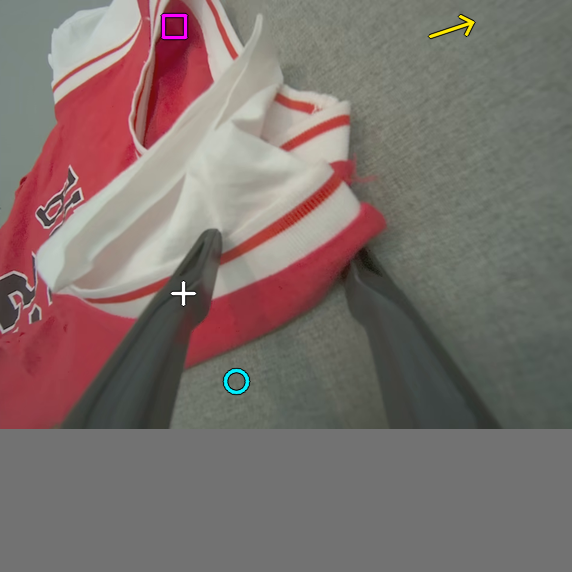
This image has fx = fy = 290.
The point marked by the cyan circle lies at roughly 11cm from the camera.
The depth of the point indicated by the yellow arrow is 9cm.
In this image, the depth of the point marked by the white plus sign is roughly 7cm.
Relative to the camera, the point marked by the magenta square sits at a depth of 16cm.
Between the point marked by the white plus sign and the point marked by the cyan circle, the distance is 5cm.
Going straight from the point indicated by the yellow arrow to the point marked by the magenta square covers 15cm.
